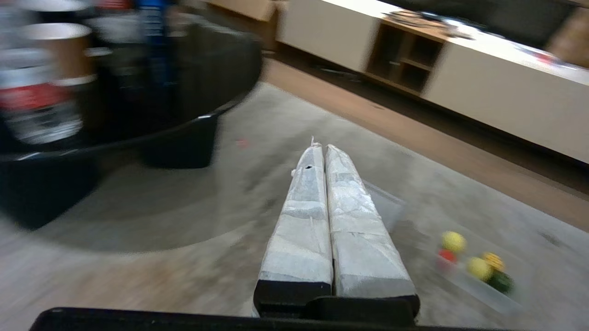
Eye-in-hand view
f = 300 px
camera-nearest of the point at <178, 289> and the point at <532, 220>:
point at <178, 289>
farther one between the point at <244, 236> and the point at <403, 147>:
point at <403, 147>
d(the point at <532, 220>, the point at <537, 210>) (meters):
0.086
